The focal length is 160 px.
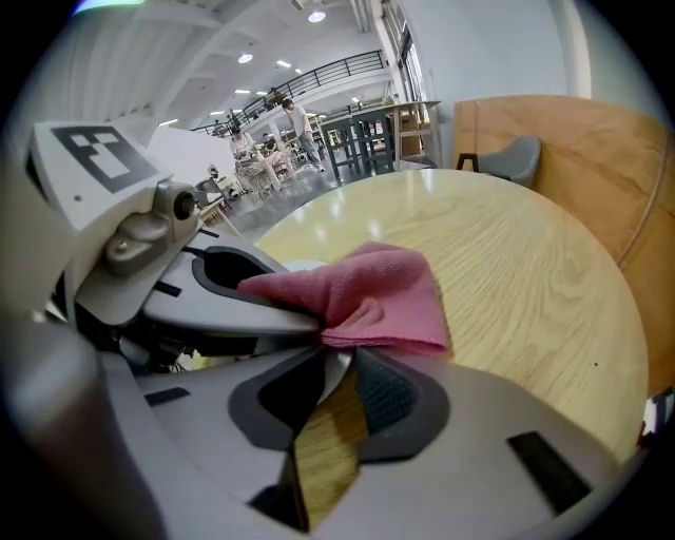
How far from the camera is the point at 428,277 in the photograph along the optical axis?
0.110 m

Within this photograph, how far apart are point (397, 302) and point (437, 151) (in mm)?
2151

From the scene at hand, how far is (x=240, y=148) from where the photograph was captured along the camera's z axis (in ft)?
8.955

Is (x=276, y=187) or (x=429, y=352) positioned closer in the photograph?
(x=429, y=352)

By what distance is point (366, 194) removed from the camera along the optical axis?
0.289 metres

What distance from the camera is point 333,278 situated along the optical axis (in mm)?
104

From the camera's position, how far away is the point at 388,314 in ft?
0.328

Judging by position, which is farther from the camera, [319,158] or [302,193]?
[319,158]

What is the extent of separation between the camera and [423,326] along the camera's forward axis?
89 millimetres

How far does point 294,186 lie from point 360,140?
161.1 centimetres

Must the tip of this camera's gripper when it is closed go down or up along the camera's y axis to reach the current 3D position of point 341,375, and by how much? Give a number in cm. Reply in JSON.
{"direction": "down", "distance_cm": 2.5}

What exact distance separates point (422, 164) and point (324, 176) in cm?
169.1

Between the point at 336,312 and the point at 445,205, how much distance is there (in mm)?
220

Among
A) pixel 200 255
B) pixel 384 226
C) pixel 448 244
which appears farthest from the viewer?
pixel 384 226

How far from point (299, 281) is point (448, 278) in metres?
0.128

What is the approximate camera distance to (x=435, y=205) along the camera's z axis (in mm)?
207

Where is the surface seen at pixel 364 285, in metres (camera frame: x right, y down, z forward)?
(0.017, 0.015, 0.107)

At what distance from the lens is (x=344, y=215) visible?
0.834 feet

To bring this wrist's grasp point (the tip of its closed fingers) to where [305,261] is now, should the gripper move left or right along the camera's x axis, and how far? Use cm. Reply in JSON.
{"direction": "left", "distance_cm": 3.6}

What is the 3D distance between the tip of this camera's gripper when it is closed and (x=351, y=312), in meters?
0.024

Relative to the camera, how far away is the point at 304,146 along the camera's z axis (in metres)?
2.808

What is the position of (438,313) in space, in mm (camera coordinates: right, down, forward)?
(67, 34, 94)

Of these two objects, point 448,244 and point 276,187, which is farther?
point 276,187

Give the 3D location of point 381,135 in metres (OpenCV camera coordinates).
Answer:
(0.525, -1.614, 1.641)

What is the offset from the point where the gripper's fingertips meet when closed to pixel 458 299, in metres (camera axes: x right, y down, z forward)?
(0.105, -0.023, 0.005)

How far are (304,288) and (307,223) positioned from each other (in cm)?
20.2

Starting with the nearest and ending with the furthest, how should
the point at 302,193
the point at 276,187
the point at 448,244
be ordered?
the point at 448,244
the point at 302,193
the point at 276,187
